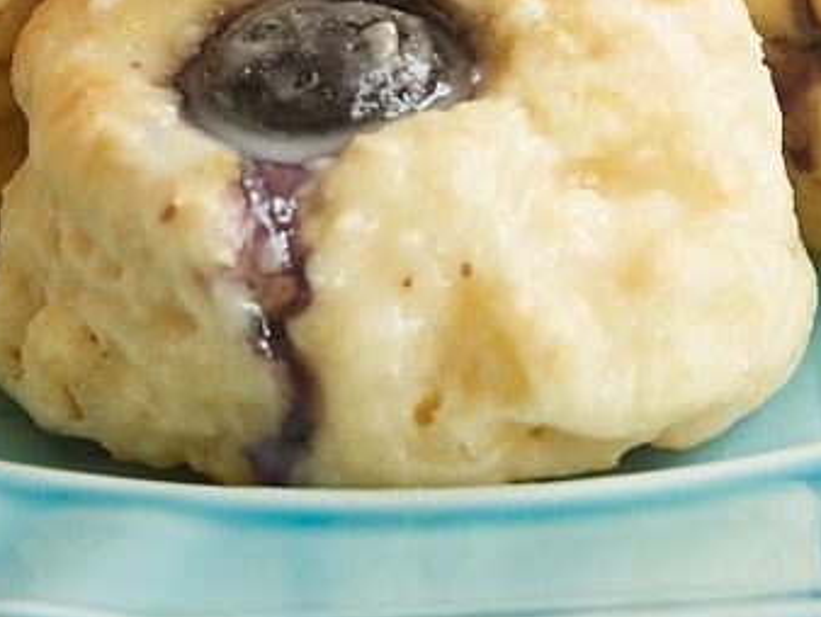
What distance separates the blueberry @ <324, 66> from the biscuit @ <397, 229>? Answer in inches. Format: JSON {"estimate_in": 0.5}
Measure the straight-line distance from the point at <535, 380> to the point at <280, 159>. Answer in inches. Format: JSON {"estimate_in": 0.8}
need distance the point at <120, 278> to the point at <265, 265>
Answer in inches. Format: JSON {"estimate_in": 0.4}
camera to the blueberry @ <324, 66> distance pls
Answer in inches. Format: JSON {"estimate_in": 10.4}
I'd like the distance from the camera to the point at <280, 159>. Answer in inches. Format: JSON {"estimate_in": 10.3}
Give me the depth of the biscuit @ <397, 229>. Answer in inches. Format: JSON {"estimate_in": 10.1}
